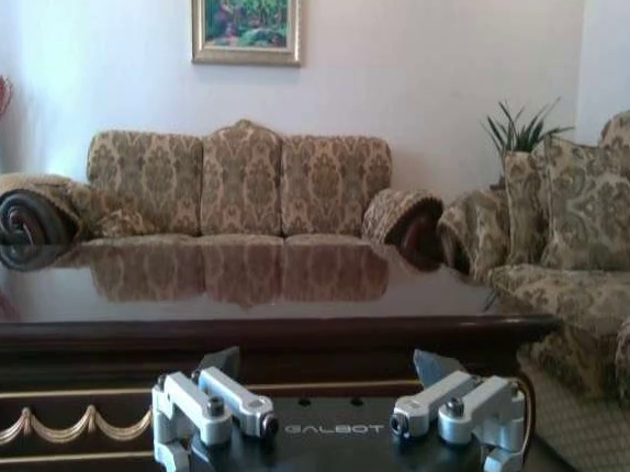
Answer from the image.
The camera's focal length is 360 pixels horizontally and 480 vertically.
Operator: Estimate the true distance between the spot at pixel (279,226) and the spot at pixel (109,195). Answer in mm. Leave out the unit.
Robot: 1035
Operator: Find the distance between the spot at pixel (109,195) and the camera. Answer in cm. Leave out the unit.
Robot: 206
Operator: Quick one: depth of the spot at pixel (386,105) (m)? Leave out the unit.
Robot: 2.77
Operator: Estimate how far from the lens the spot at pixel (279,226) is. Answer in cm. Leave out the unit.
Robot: 239
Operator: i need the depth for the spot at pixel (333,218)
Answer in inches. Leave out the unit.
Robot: 94
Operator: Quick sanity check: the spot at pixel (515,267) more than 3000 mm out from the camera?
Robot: No.
